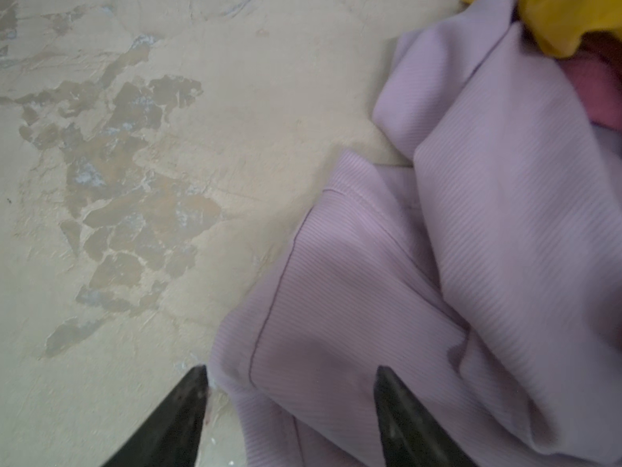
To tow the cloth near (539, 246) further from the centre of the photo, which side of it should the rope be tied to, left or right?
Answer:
right
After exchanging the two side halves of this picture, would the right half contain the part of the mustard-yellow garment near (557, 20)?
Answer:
no
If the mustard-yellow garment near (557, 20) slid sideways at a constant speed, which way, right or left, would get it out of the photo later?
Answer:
left
